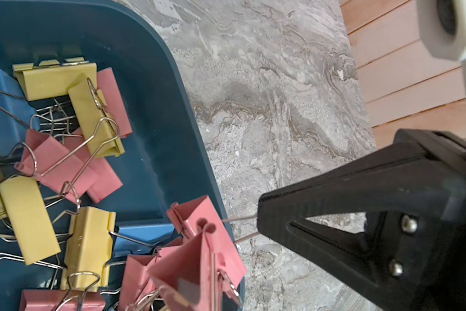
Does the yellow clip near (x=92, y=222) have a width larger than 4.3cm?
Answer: No
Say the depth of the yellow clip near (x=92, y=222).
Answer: I'd say 20.8cm.
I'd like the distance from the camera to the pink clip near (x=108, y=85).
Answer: Estimated at 23.6cm.
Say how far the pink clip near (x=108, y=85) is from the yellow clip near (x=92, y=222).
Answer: I'd say 10.1cm.
